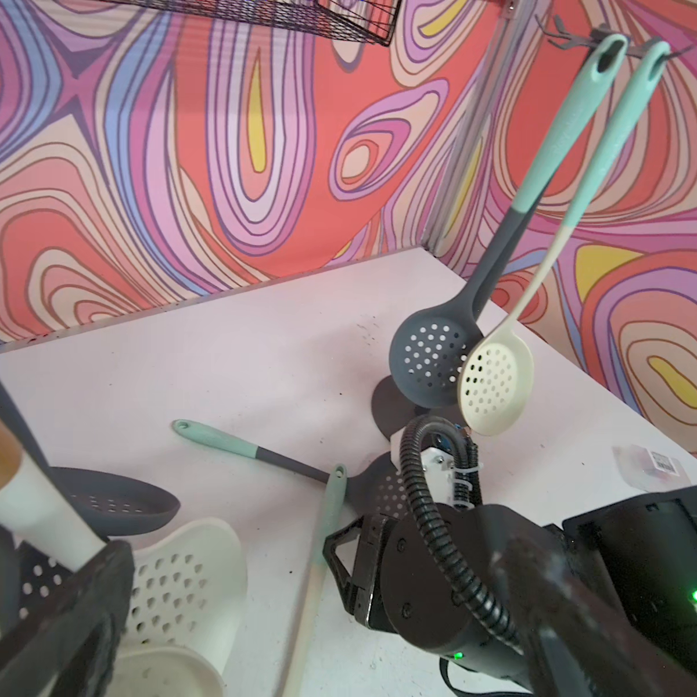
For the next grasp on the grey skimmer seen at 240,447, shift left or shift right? Left, as far as I can tell.
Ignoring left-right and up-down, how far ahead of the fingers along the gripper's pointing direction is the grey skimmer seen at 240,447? 11.5 inches more.
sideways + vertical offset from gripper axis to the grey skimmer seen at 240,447 Move the gripper 3.5 inches to the left and 8.7 inches down.
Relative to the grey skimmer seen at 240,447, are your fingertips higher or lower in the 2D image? The fingertips are lower in the 2D image.
